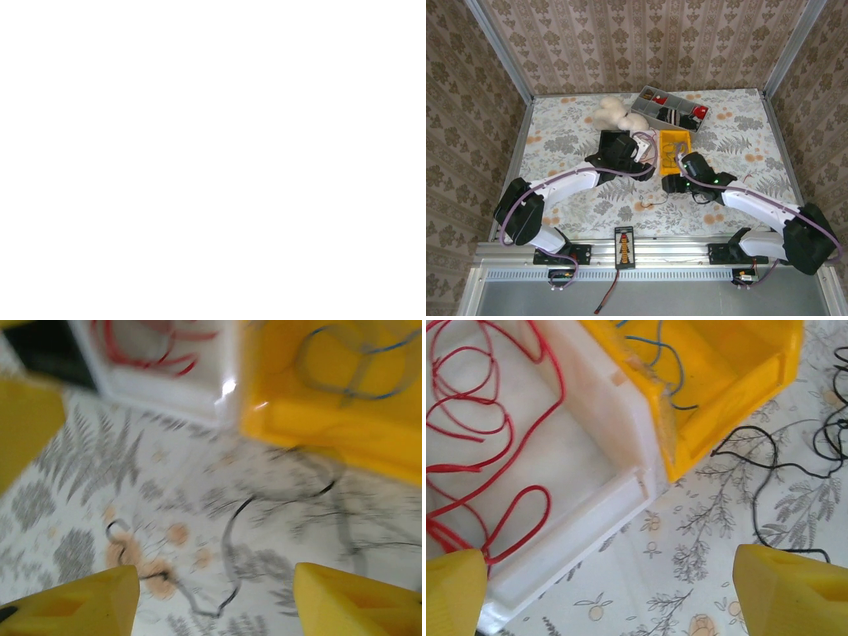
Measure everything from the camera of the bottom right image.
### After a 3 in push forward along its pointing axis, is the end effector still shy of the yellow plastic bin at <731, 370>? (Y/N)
Y.

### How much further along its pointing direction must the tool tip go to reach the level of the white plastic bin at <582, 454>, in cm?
12.1 cm.

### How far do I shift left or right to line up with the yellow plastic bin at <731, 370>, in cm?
9.5 cm right.

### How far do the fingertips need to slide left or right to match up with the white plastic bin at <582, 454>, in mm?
15 mm left.

